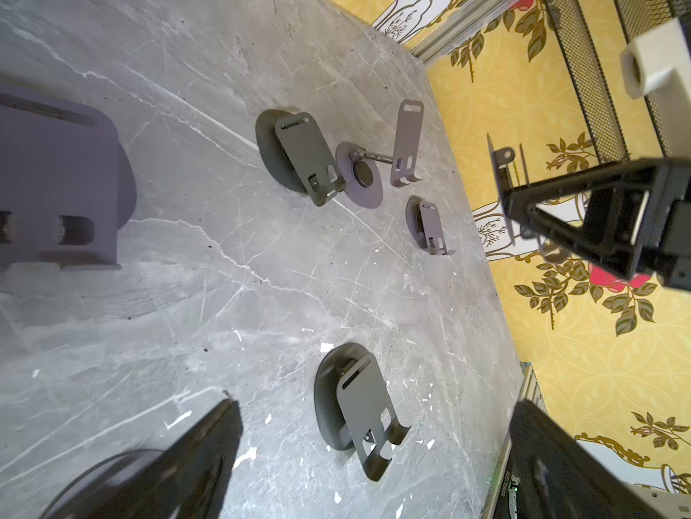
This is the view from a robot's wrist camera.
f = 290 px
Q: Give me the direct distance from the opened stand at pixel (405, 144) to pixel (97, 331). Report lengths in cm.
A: 28.9 centimetres
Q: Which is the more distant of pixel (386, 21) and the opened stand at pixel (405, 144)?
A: pixel (386, 21)
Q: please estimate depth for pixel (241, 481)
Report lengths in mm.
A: 201 millimetres
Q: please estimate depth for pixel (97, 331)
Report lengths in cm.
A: 17.1 centimetres
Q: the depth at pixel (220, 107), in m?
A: 0.252 metres
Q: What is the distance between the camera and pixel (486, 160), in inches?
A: 24.9 inches
